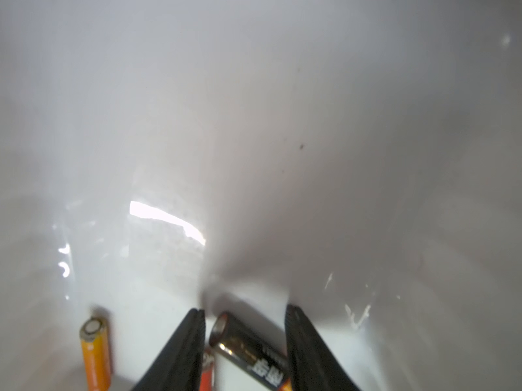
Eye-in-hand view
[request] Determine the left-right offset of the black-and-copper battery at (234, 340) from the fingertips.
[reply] Left by 5 mm
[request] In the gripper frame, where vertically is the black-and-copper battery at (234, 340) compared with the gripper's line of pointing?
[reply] Down by 1 mm
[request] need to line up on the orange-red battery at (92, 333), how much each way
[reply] Left by 72 mm, down by 11 mm
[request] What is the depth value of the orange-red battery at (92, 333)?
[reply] 101 mm
